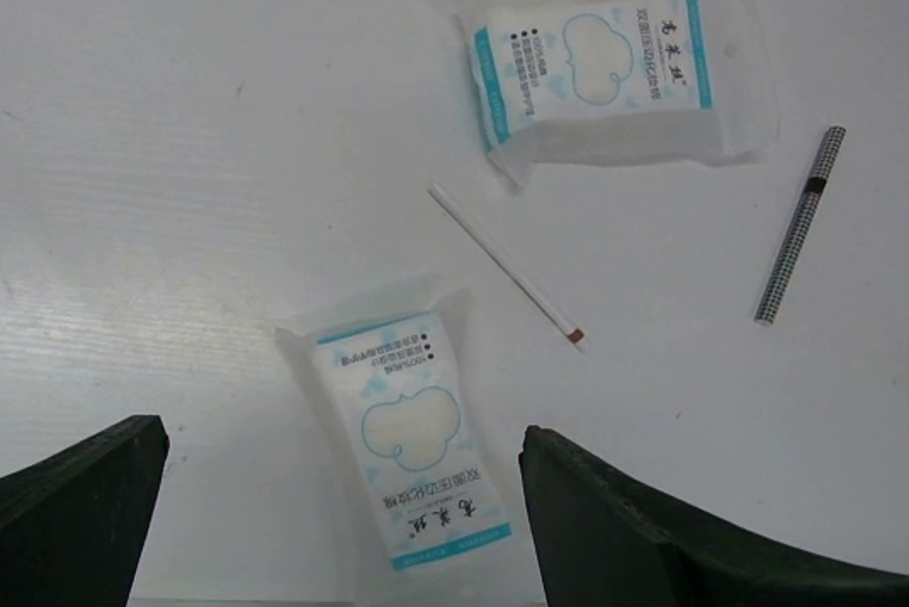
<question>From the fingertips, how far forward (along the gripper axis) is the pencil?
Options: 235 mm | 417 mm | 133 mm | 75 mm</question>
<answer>235 mm</answer>
